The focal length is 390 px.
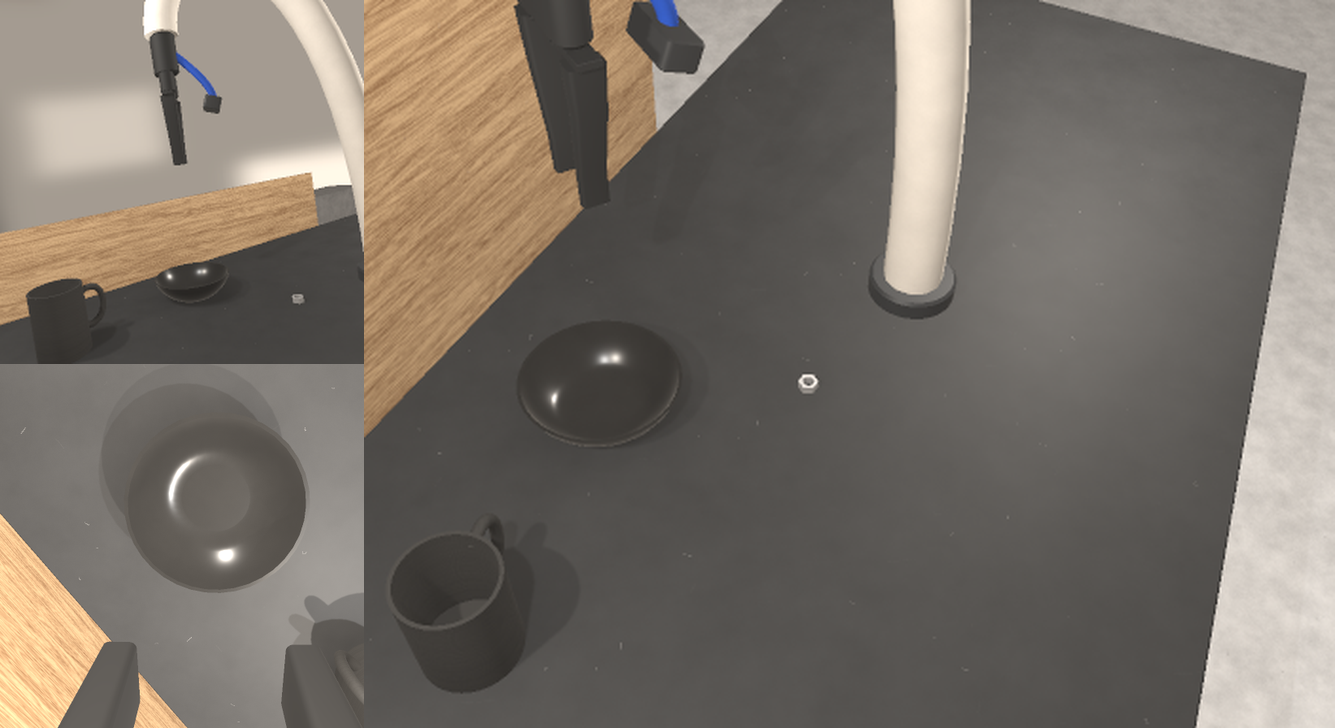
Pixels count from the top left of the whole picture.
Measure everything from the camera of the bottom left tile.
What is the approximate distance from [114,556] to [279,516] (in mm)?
152

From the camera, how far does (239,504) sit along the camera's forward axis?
0.332m

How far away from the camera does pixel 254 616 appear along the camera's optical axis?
0.373 metres

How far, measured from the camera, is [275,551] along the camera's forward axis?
319 millimetres

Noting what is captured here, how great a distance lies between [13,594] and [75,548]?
55.0 centimetres

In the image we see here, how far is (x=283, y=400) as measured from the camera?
0.999 feet

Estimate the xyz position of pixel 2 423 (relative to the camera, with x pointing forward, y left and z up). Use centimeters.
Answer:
(32.6, 14.5, 10.0)

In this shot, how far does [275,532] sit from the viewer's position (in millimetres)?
323

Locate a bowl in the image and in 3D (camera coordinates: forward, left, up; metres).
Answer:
[217,502], at (0.332, -0.030, 0.037)

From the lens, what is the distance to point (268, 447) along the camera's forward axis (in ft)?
0.965

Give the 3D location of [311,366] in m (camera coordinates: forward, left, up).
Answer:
(0.295, -0.099, 0.138)

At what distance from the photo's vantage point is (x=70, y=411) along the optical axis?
0.319 m

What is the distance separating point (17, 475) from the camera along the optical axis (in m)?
0.341
